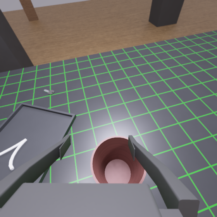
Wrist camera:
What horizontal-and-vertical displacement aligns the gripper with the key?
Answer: Left: 6.9 inches / up: 2.1 inches
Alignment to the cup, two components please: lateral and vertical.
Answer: Right: 1.1 inches / down: 3.3 inches
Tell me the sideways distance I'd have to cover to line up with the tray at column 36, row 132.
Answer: Left: 6.6 inches
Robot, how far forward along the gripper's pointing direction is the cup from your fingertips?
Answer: 2.8 inches
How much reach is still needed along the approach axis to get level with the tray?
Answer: 5.3 inches
